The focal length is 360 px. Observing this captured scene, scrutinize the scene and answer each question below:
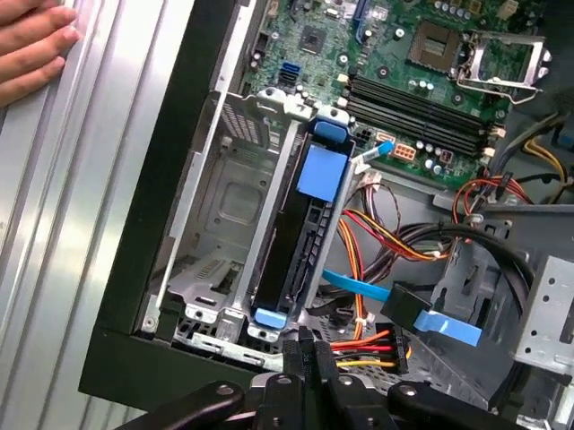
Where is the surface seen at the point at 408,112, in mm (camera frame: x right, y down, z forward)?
(113, -100, 327)

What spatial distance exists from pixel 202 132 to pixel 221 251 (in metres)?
0.18

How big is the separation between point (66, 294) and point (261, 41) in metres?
0.31

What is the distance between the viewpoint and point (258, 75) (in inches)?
12.81

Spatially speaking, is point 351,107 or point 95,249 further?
point 95,249

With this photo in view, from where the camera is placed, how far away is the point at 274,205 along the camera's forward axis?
199mm

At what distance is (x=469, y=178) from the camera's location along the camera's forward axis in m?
0.34

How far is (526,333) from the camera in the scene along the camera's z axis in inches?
7.60

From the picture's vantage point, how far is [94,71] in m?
0.34

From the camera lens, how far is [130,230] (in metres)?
0.17

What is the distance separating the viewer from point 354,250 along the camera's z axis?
0.28 meters

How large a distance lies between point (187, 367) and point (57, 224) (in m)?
0.25

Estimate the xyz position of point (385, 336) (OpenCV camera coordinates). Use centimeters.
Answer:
(5.0, 5.9, 18.0)

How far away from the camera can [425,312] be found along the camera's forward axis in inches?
5.43

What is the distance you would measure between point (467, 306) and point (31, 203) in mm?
412

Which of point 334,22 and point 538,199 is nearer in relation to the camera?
point 334,22

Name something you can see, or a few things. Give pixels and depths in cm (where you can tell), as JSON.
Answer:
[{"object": "blue data cable", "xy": [360, 287]}, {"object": "disk", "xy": [300, 242], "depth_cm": 19.6}]

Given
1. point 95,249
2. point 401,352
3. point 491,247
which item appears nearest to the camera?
point 401,352
